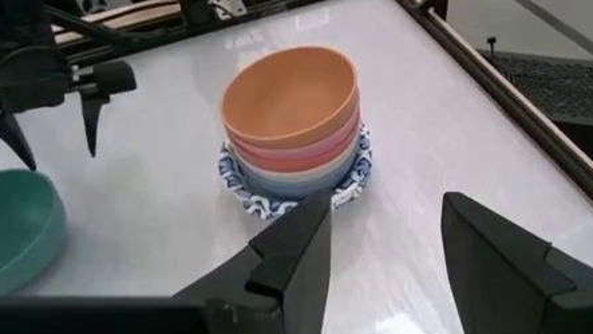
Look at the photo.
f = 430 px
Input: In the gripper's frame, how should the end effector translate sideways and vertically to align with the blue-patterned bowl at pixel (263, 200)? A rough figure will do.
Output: left by 4 in / down by 7 in
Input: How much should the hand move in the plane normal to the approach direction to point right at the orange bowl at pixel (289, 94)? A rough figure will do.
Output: left by 3 in / down by 3 in
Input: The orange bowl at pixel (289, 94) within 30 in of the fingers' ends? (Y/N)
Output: Y
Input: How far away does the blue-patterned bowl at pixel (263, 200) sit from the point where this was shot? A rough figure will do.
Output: roughly 19 in
